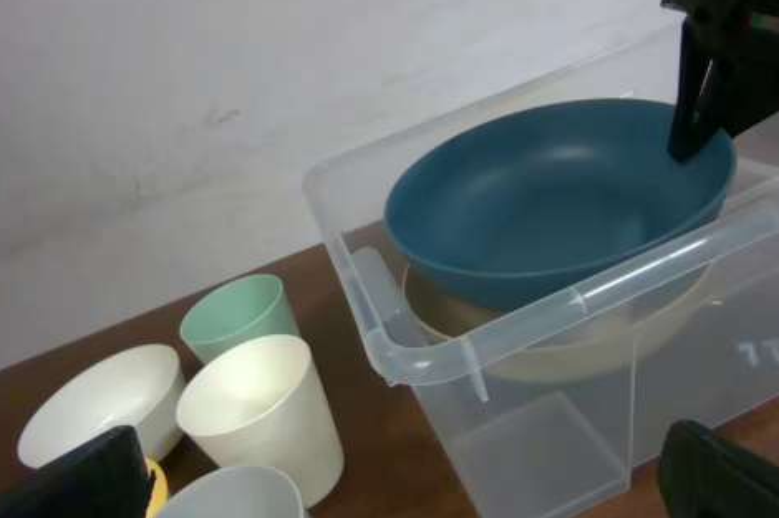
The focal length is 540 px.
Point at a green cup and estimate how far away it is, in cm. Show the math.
Position in the image: (244, 308)
Endpoints: (179, 334), (287, 301)
Size in pixels = √((287 - 179)² + (334 - 301)²) = 113 px
True size ≈ 8.1 cm
Distance from the camera = focal length × true size / size in pixels = 540 × 8.1 / 113 = 38.7 cm
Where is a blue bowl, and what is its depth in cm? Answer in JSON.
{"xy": [552, 192], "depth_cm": 36.2}
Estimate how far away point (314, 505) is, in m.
0.312
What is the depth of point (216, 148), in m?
0.564
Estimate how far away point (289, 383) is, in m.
0.321
